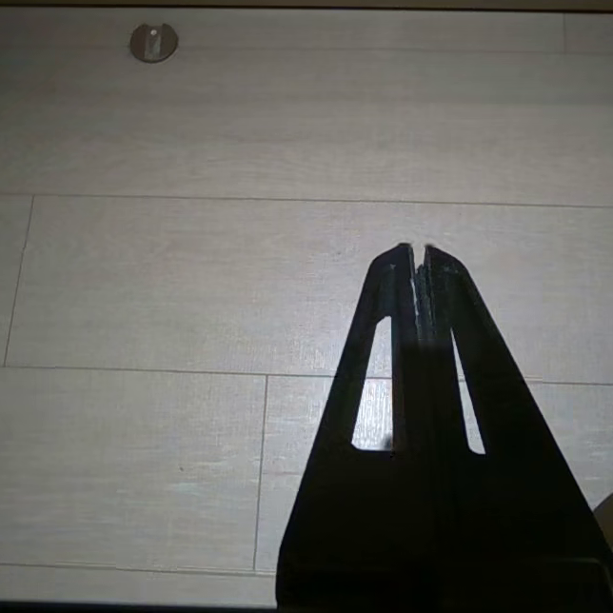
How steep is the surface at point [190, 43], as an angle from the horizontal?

roughly 0°

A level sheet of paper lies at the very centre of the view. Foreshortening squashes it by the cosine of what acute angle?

roughly 14°

